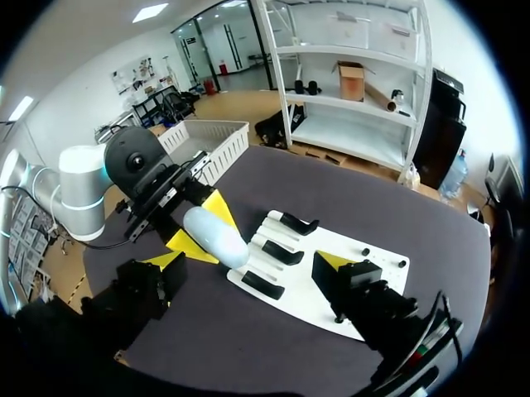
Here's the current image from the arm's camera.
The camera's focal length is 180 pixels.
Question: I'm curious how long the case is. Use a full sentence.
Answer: At its longest, the case measures roughly 0.057 m.

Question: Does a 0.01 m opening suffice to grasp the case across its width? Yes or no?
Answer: No

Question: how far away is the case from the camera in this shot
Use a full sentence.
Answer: The z-distance from the camera to the case is 0.111 m.

